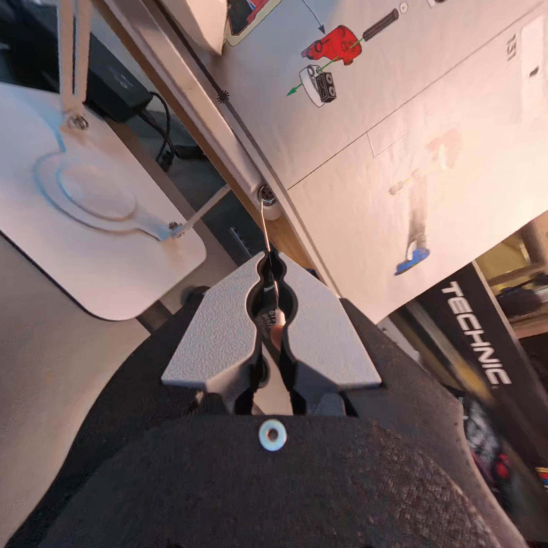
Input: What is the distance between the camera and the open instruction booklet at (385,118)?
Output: around 13.1 centimeters
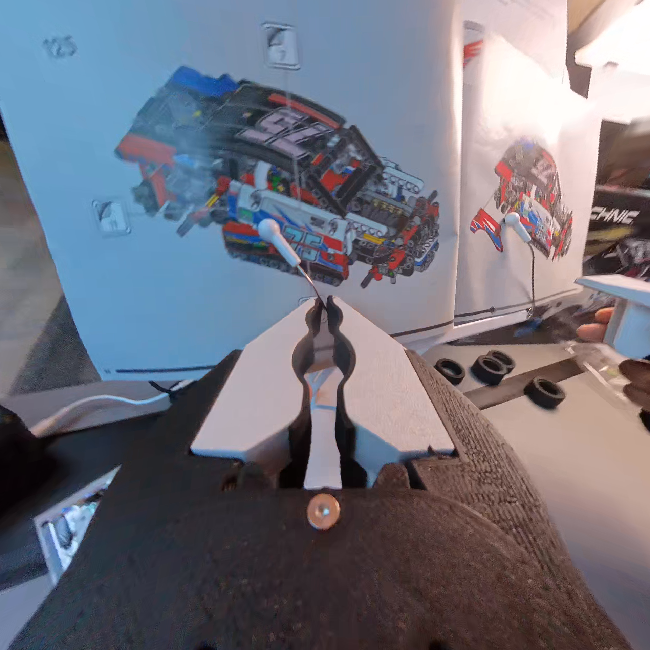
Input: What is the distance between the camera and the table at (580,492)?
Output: around 29.4 centimeters
